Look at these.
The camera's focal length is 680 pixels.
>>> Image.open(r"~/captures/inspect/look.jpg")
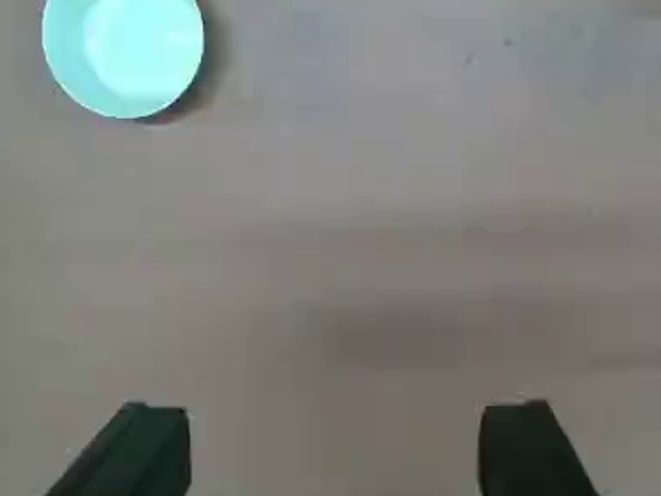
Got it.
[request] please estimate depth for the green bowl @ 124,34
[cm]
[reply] About 53.9 centimetres.
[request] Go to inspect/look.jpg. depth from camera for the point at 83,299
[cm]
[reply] About 58.9 centimetres.
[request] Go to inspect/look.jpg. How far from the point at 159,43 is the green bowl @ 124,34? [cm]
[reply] About 2.9 centimetres.
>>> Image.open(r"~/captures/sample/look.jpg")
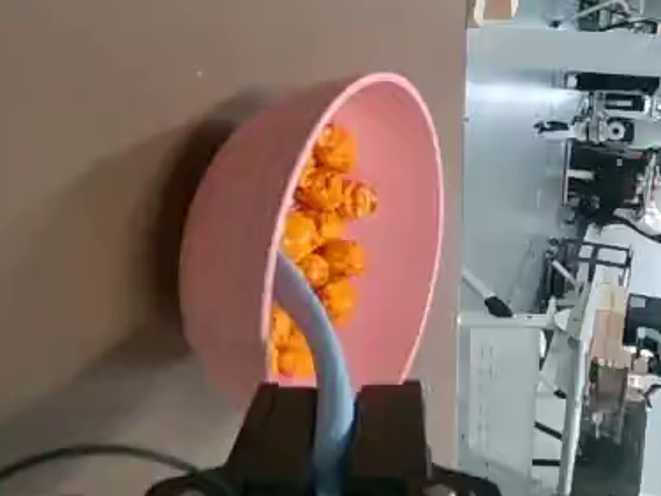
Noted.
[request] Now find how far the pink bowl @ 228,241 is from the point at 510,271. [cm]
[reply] About 472.5 centimetres.
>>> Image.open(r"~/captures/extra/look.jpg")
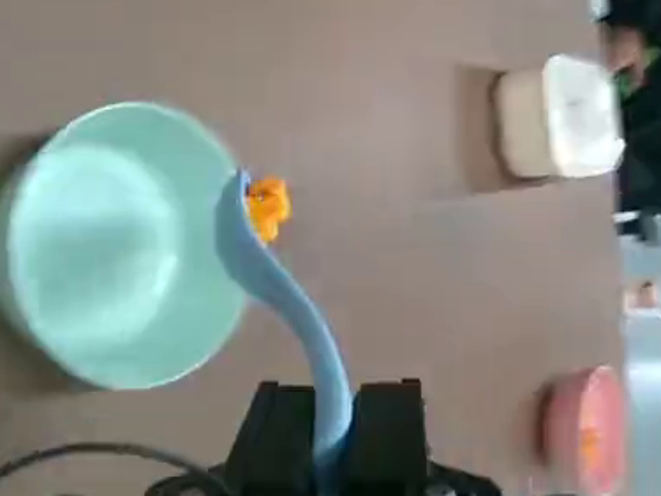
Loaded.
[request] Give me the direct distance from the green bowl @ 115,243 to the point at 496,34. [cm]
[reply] About 48.9 centimetres.
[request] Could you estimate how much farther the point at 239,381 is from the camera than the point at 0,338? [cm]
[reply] About 10.0 centimetres.
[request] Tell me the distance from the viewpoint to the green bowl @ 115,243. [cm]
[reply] About 33.3 centimetres.
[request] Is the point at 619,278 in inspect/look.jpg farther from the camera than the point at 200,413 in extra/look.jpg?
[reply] Yes.
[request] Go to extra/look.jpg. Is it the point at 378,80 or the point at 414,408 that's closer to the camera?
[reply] The point at 414,408.
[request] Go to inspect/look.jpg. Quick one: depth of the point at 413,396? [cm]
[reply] About 57.9 centimetres.
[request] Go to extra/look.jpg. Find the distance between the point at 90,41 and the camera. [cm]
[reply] About 32.5 centimetres.
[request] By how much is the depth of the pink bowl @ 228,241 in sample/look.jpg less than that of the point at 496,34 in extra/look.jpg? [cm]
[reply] 48.3 centimetres.
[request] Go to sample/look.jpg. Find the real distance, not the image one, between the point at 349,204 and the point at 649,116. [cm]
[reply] About 193.1 centimetres.
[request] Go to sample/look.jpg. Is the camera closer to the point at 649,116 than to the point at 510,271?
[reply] Yes.
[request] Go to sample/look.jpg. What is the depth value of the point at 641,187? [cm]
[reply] About 653.5 centimetres.
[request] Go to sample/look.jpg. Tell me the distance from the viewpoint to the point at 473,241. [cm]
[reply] About 377.2 centimetres.
